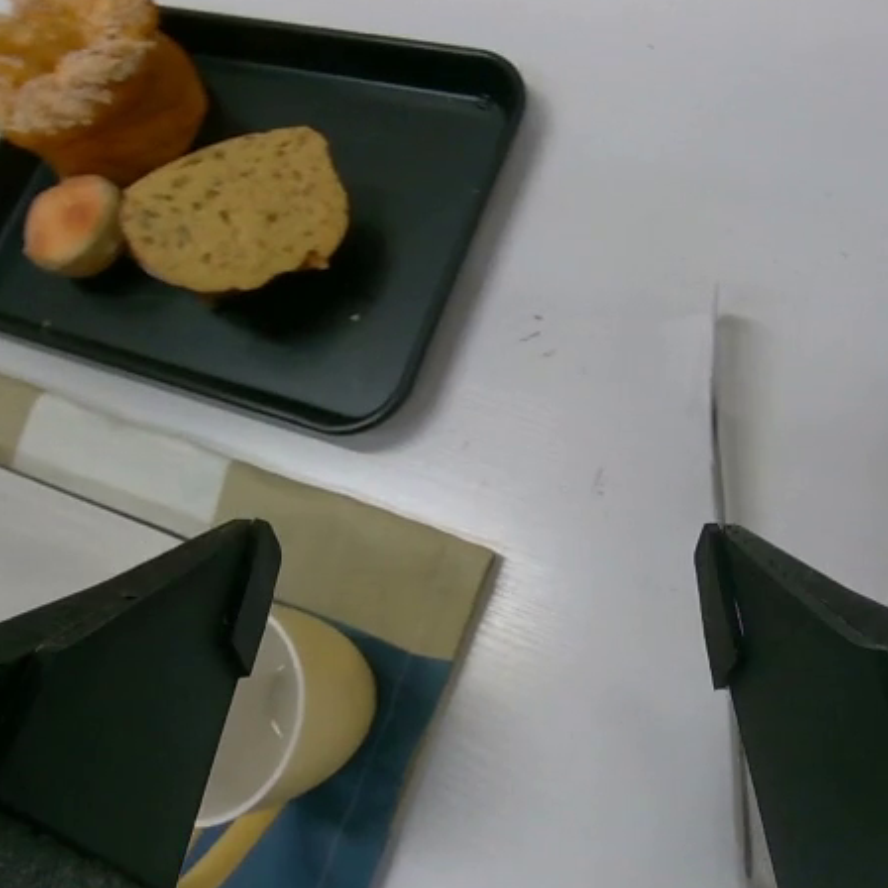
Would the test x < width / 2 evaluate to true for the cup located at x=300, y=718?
Yes.

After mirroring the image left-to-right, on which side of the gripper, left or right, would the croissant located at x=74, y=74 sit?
Right.

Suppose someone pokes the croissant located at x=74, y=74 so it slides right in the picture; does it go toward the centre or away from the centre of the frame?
Toward the centre.

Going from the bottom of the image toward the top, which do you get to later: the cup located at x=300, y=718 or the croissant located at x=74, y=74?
The croissant.

